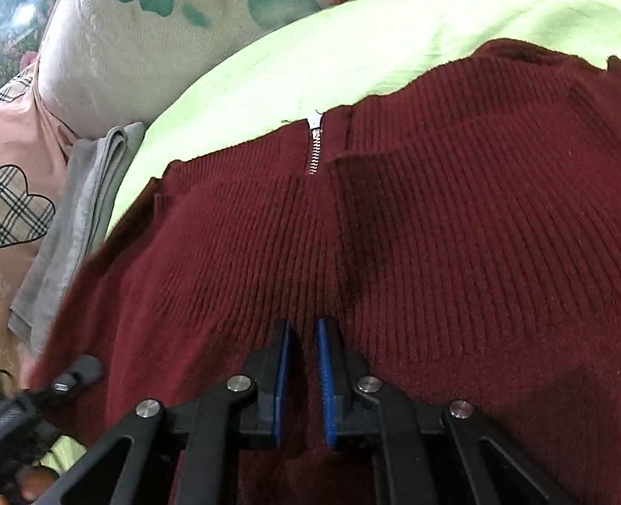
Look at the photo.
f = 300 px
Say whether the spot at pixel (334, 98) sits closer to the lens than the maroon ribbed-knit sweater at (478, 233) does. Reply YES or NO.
NO

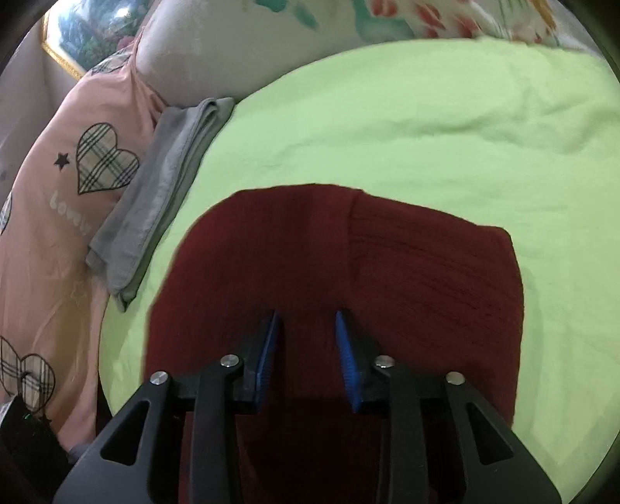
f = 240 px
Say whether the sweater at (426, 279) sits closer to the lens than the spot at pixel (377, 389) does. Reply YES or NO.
NO

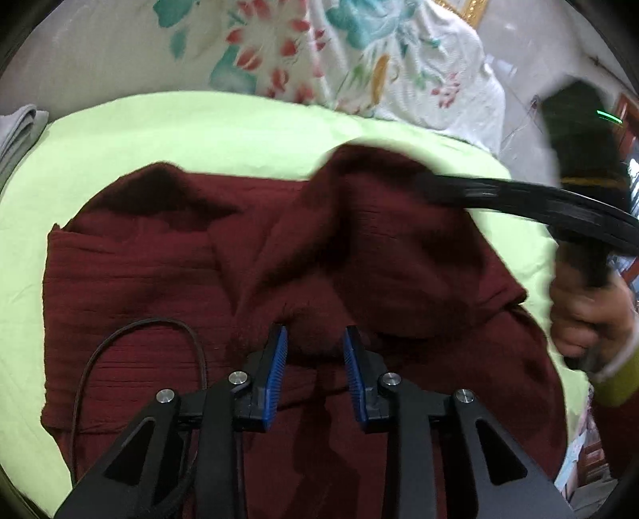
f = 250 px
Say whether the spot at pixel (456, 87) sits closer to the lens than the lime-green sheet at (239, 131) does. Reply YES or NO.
NO

